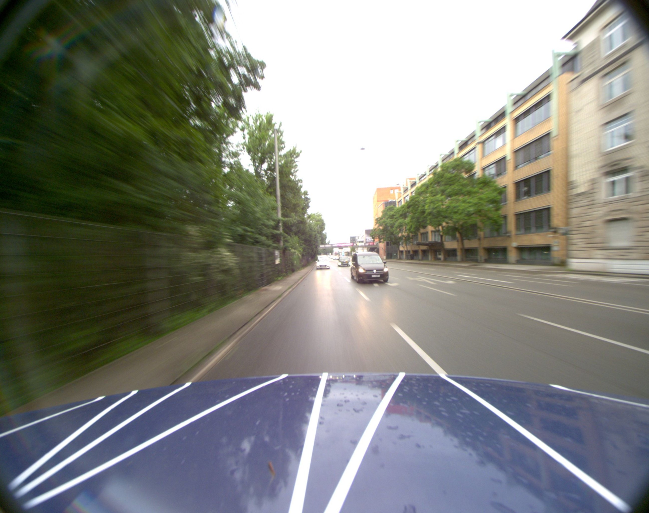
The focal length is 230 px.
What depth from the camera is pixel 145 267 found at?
14.5 feet

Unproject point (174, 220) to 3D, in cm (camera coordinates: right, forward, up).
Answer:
(-299, 450, 76)

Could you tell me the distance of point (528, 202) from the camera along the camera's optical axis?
89.6ft

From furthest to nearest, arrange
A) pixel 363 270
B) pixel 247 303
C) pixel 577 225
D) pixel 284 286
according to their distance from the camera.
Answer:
pixel 577 225 > pixel 363 270 > pixel 284 286 > pixel 247 303

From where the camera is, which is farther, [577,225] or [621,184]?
[577,225]

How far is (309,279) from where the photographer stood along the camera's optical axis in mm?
16763

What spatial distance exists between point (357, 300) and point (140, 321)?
6.39 meters

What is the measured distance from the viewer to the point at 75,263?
11.3 ft

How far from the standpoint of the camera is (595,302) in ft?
14.1

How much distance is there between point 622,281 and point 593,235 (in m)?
19.2

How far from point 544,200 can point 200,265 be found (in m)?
34.2

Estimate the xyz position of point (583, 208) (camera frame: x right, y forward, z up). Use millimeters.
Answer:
(19477, 17219, 3815)

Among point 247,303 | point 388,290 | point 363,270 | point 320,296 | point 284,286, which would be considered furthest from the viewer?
point 363,270

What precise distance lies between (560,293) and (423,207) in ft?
89.2

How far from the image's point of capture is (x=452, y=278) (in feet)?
46.8

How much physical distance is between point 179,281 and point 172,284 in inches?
9.5

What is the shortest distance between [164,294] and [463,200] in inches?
1232

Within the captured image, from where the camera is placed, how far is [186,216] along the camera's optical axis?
5.22 metres

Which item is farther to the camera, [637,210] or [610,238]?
[610,238]

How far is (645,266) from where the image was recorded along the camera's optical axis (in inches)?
474

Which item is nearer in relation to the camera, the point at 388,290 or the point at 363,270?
the point at 388,290

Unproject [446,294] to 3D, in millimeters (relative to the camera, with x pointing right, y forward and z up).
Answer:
(4796, 9048, -1414)

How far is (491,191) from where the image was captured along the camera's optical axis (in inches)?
1123
